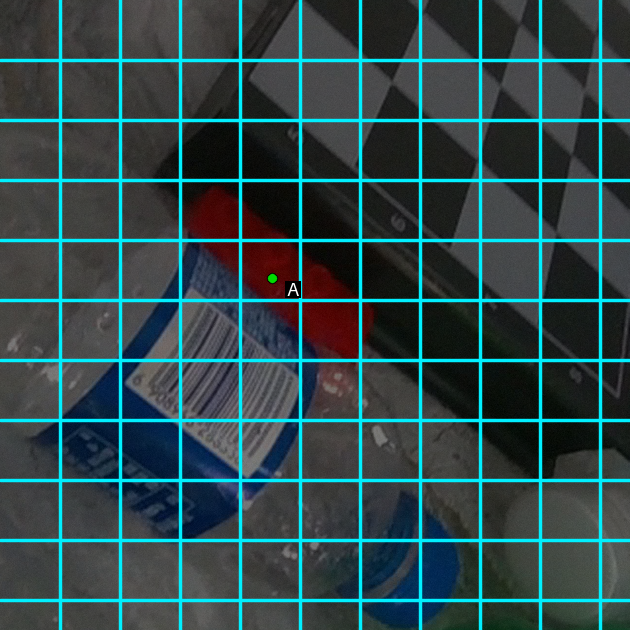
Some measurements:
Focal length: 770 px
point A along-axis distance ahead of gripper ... 11.8 centimetres
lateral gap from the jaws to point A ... 0.6 centimetres right
